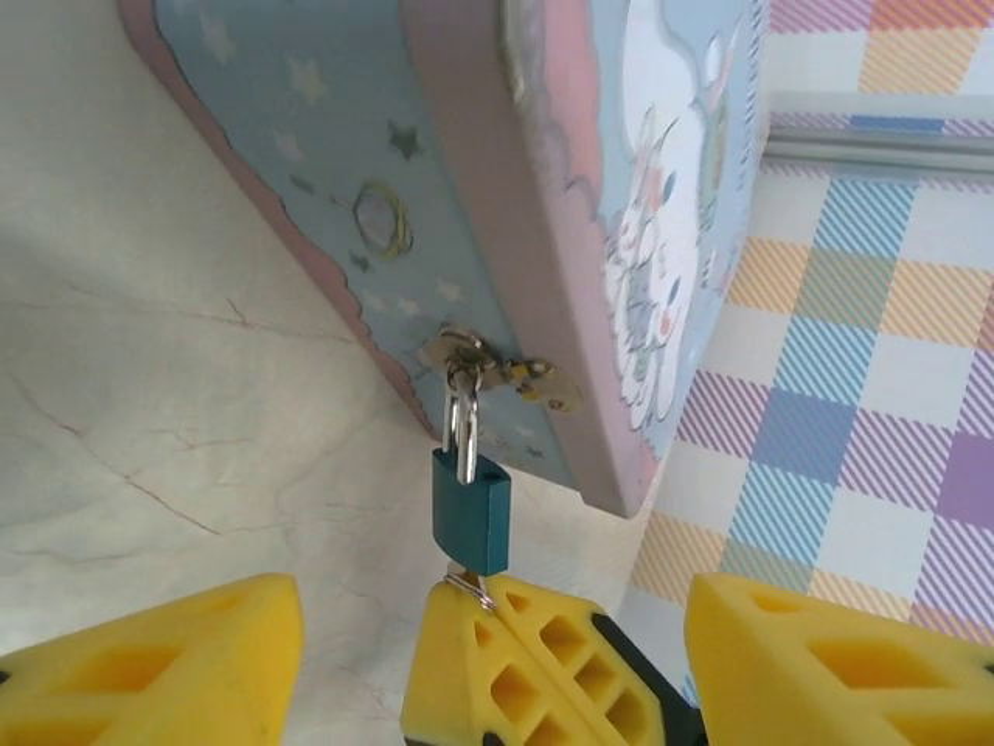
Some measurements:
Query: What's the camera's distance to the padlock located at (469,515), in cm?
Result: 14.3 centimetres
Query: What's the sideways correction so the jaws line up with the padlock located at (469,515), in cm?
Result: Left: 0.5 centimetres
